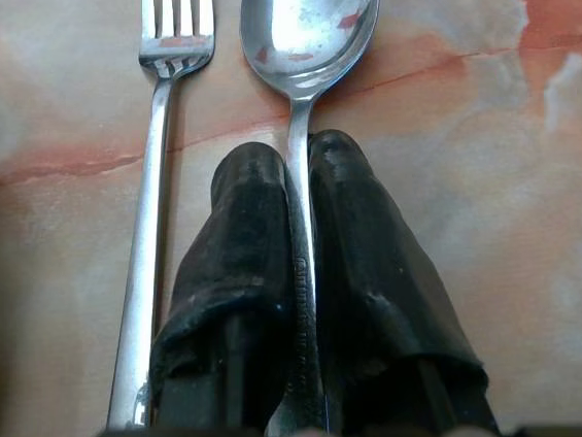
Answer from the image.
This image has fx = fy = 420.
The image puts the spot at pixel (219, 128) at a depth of 11 cm.
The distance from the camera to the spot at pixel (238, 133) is 11 cm.
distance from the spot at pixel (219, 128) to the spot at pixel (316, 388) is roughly 7 cm
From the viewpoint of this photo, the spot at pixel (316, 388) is 8 cm away.
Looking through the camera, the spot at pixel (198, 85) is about 11 cm away.
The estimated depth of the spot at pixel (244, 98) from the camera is 11 cm.
